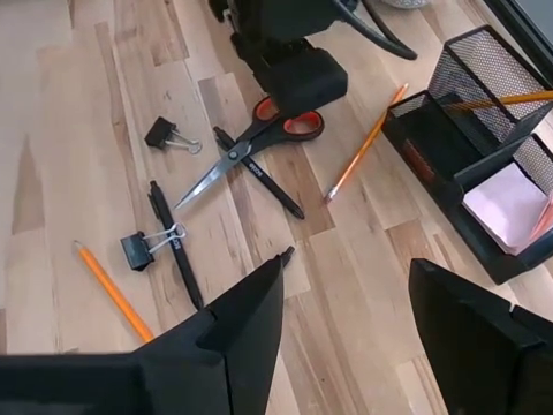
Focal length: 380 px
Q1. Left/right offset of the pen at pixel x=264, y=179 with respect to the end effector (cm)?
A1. About 6 cm to the left.

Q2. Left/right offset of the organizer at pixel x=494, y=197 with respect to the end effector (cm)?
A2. About 16 cm to the right.

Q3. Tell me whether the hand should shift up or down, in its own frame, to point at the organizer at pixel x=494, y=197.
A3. Shift down.

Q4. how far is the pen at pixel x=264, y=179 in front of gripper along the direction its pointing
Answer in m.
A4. Looks like 0.27 m.

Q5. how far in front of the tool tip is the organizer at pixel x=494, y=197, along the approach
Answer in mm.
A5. About 251 mm, forward only.

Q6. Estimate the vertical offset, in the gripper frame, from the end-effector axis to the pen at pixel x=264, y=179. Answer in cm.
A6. Move 5 cm down.

